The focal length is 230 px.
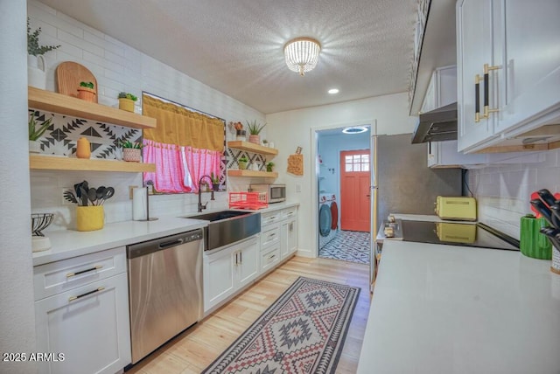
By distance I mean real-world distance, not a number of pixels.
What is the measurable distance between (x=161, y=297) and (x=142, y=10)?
6.59ft

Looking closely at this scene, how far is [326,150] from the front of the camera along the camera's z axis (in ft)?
19.4

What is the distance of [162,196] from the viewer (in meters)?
2.36

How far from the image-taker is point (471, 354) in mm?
506

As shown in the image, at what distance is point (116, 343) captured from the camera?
4.64 feet

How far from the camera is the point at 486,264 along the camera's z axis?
3.54ft

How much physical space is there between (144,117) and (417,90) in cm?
244

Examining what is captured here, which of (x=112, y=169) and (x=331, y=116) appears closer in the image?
(x=112, y=169)

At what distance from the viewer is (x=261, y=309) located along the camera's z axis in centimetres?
228

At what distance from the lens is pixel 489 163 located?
1618 mm

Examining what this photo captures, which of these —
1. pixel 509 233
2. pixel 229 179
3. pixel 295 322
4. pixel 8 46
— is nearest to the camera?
pixel 8 46

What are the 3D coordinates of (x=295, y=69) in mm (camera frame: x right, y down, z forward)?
(138, -1062, 2119)

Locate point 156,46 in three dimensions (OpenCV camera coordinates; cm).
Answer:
(-109, -124, 208)

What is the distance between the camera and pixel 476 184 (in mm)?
2107

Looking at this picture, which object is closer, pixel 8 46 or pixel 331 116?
pixel 8 46

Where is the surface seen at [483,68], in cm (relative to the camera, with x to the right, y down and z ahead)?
(70, -41, 81)

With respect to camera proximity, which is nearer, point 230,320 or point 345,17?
point 345,17

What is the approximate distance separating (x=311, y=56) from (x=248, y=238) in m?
1.89

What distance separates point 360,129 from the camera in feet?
15.9

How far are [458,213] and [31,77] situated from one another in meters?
3.26

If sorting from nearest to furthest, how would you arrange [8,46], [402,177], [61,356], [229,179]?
[8,46] < [61,356] < [402,177] < [229,179]

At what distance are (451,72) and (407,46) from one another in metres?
0.58

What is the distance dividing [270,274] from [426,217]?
198cm
